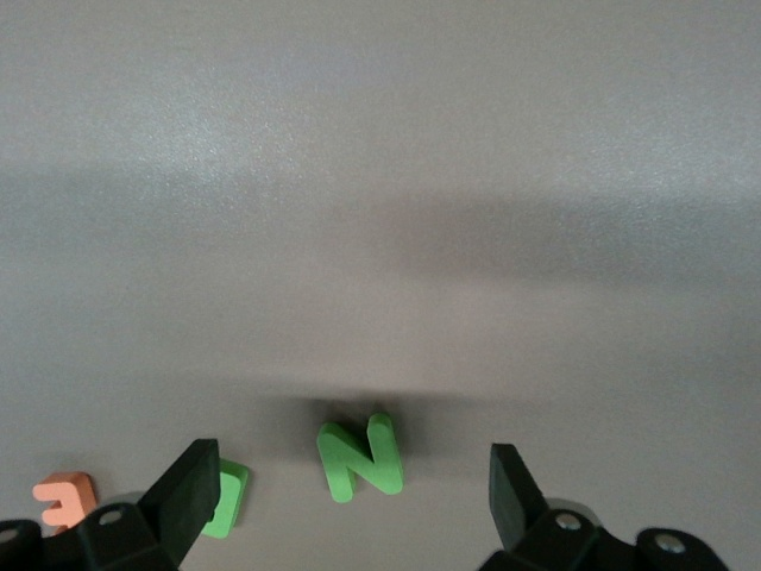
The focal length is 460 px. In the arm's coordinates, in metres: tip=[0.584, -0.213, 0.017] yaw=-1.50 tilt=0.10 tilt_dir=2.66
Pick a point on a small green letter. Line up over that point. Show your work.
Small green letter: at (345, 455)
Spot straight below the gripper: (360, 439)
Error right in the image ≈ -0.005 m
Error up in the image ≈ -0.006 m
Image right, in the arm's axes = (cos(yaw), sin(yaw)) = (cos(-1.50), sin(-1.50)) = (0.071, -0.997)
Image up, in the arm's axes = (-sin(yaw), cos(yaw)) = (0.997, 0.071)
Move = error right × image right + error up × image up = -0.005 × (0.071, -0.997) + (-0.006) × (0.997, 0.071) = (-0.006, 0.005) m
Goal = tip + move = (0.584, -0.213) + (-0.006, 0.005) = (0.578, -0.208) m
Distance to move = √((-0.006)² + 0.005²) = 0.008 m
Lined up already (within 0.02 m)? 0.008 < 0.02, so yes
